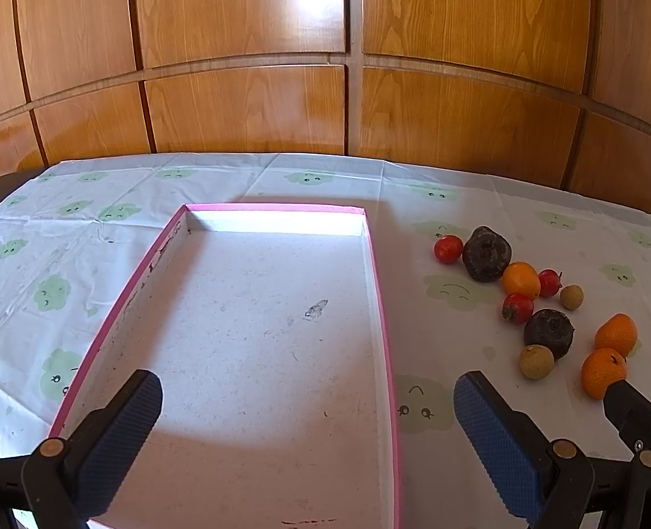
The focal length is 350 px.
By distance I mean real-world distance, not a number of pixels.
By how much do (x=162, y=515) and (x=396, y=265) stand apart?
27.1cm

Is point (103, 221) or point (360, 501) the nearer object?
point (360, 501)

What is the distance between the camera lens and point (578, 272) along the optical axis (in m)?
0.32

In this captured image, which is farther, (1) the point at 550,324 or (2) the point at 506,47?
(2) the point at 506,47

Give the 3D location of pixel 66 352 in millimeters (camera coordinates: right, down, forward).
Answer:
(-205, 70, 216)

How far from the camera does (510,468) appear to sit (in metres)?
0.07

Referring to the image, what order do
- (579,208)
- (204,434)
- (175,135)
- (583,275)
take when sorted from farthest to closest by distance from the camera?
(175,135) → (579,208) → (583,275) → (204,434)

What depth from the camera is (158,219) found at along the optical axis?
0.37m

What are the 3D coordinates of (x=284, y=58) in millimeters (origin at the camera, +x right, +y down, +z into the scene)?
(-60, -317, 471)

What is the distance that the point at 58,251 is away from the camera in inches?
13.06

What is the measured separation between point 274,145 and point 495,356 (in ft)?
1.55

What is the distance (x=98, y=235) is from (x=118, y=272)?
0.10 m

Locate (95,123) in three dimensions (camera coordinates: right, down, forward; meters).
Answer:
(-0.474, -0.297, 0.574)

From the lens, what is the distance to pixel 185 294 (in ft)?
0.89

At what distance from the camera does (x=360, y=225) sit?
1.106ft

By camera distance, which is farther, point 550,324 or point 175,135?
point 175,135

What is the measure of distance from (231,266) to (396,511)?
0.780 feet

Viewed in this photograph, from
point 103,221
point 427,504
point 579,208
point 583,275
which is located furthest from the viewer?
point 579,208

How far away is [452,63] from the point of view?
433mm

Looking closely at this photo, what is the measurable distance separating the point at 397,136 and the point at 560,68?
301mm

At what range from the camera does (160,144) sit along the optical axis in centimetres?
58.7

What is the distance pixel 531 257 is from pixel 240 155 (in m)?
0.44

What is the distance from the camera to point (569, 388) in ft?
0.68
